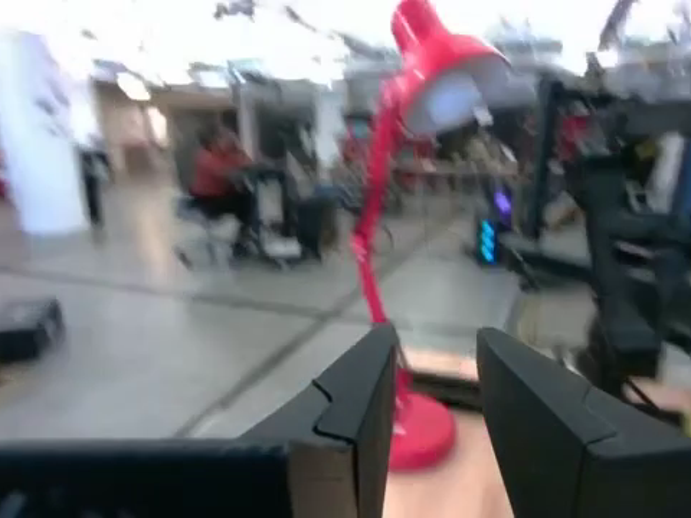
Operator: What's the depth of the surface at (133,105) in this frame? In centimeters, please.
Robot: I'd estimate 574.5 cm.
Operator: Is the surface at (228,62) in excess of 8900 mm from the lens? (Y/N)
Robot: N
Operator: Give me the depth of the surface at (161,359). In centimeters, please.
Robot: Looks like 276.8 cm.
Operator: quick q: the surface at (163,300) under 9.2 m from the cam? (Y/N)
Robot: Y
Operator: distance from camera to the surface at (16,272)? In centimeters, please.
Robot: 438.8 cm.
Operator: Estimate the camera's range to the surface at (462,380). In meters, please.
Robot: Roughly 0.744 m from the viewpoint.
